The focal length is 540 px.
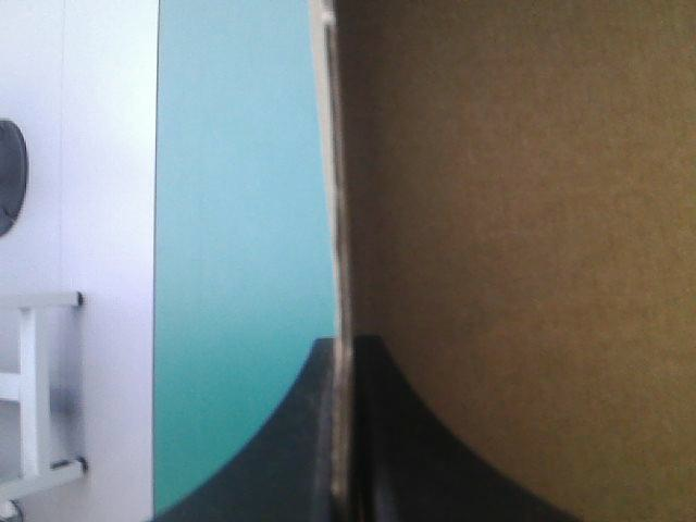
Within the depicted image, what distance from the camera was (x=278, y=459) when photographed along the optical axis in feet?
0.237

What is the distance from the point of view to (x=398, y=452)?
73 millimetres

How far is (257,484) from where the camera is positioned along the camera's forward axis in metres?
0.066

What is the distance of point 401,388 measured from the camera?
0.302ft

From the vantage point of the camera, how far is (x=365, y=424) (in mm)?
86

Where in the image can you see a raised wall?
[489, 218]

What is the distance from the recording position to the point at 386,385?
0.305 ft

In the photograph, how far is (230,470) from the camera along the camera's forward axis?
70mm

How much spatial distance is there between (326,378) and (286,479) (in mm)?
29

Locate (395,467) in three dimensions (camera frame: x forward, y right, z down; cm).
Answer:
(7.0, 0.7, 3.0)

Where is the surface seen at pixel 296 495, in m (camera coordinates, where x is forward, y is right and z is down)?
(0.063, -0.006, 0.031)

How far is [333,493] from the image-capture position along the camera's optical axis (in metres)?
0.069
